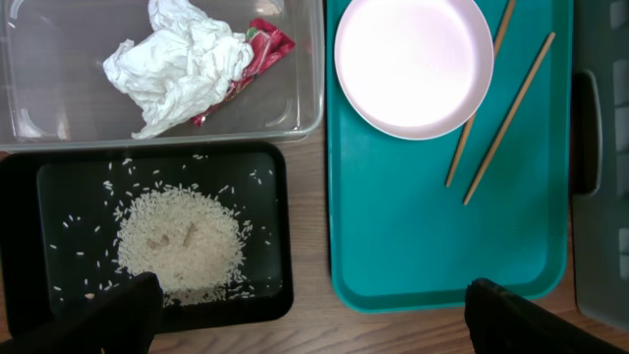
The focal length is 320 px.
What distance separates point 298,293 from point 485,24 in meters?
0.38

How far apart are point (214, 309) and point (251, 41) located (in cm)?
29.1

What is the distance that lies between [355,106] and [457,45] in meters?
0.15

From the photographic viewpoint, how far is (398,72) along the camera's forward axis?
371 mm

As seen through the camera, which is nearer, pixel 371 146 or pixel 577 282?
pixel 371 146

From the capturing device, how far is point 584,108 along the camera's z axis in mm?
388

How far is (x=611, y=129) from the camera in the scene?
0.36 metres

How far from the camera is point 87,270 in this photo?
341mm

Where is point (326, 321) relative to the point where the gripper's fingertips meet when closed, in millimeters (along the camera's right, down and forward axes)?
(14, 138, 287)

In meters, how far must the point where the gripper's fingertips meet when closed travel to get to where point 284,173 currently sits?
0.26

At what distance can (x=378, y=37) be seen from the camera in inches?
14.35

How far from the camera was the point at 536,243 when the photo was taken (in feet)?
1.34

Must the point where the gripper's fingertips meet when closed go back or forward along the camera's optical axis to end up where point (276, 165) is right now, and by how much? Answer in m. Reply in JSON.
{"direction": "forward", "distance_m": 0.264}

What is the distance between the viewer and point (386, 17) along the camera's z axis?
0.36 meters

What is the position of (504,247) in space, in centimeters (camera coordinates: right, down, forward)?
(24.1, 8.8, 40.4)

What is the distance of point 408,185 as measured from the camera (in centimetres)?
38.2

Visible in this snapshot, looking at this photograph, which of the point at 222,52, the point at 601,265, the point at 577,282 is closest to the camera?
the point at 222,52

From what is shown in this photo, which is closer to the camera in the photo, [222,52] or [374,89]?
[222,52]

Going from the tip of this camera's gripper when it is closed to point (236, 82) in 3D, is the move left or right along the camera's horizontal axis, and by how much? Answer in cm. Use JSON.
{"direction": "left", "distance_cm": 7.6}

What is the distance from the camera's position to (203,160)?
1.149ft

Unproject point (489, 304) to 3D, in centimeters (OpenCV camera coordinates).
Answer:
(4.6, 3.3, 8.3)

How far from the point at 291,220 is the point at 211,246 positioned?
9.3 centimetres

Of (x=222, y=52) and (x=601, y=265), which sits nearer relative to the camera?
(x=222, y=52)

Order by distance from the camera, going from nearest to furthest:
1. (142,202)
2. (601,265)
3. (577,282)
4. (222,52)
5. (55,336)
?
(55,336) < (222,52) < (142,202) < (601,265) < (577,282)

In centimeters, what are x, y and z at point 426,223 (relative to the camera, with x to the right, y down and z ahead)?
(13.5, 5.6, 38.8)

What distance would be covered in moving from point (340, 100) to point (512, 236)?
279 mm

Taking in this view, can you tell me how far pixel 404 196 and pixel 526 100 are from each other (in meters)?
0.20
